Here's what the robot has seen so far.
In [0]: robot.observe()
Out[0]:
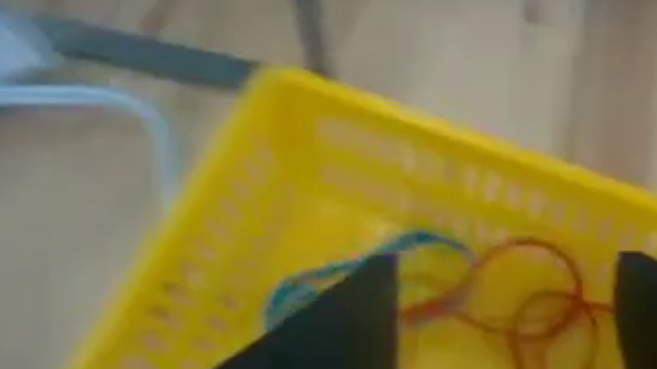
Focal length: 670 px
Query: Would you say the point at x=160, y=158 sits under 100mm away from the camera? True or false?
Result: False.
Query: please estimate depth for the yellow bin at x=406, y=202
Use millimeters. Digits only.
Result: 224
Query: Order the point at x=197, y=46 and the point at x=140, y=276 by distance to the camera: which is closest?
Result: point at x=140, y=276
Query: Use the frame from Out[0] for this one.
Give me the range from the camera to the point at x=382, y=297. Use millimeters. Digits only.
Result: 89
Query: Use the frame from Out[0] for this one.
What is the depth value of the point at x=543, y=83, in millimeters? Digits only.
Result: 262
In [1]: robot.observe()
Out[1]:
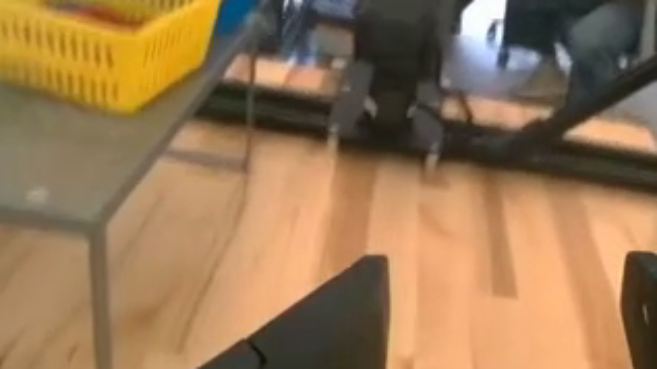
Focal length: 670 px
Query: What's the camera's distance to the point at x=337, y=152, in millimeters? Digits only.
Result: 719
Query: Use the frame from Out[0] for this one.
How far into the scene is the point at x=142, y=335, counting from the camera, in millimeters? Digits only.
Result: 187
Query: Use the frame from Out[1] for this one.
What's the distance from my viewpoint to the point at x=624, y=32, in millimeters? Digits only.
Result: 2112
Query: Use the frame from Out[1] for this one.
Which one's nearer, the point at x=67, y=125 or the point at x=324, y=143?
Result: point at x=67, y=125
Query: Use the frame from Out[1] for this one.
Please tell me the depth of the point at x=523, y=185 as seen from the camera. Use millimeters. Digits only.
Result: 702
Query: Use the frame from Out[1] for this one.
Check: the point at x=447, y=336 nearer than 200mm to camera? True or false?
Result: False.
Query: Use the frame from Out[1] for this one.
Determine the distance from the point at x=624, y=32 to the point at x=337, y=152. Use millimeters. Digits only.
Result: 1770
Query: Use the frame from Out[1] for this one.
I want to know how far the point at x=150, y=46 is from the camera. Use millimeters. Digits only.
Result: 412
